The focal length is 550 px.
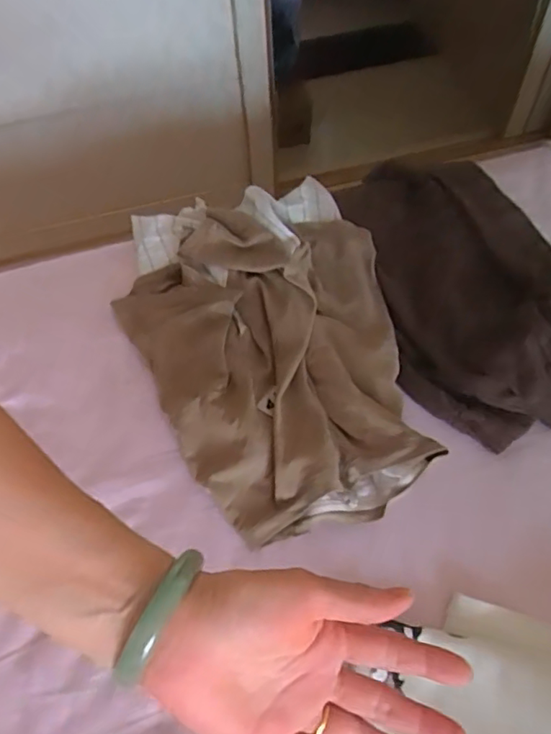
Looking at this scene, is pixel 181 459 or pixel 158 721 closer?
pixel 158 721

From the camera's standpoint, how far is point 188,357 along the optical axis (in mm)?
526

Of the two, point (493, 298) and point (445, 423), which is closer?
point (445, 423)

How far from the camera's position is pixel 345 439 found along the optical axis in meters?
0.481

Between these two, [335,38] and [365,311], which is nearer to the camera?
[365,311]

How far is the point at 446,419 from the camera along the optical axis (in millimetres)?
497

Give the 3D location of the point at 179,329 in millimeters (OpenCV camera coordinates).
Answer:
(-94, -38, 547)

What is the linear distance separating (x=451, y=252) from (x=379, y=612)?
403 millimetres

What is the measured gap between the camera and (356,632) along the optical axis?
0.297 metres

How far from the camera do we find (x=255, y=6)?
0.823 meters

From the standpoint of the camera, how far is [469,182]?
24.36 inches

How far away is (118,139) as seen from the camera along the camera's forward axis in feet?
3.206

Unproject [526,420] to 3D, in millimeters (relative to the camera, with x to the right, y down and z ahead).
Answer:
(223, 47, 492)

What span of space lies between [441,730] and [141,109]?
959 mm

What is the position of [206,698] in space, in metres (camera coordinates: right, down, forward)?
(-0.031, 0.151, 0.256)

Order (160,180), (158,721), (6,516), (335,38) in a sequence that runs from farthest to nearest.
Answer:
(335,38) → (160,180) → (158,721) → (6,516)

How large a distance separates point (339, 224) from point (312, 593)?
1.406 ft

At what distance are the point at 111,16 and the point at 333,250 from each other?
0.533 metres

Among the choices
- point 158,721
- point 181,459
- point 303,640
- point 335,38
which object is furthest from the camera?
point 335,38

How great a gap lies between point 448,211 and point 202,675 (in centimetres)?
50.7

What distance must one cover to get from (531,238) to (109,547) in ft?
1.747

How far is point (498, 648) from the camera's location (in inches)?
15.41

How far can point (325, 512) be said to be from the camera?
447 mm
